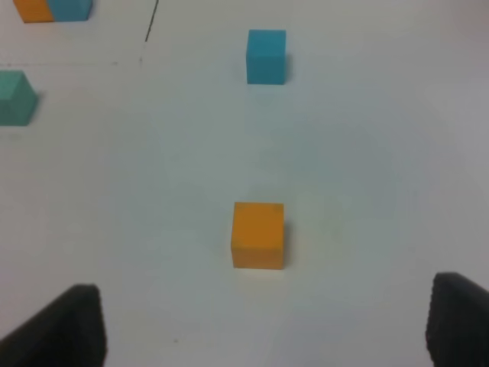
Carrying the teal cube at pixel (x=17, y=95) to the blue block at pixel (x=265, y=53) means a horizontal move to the right in the frame.
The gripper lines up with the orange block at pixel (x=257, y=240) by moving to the right.
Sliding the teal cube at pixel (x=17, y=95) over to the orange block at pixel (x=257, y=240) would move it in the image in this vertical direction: down.
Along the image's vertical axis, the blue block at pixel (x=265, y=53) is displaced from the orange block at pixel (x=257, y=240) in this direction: up.
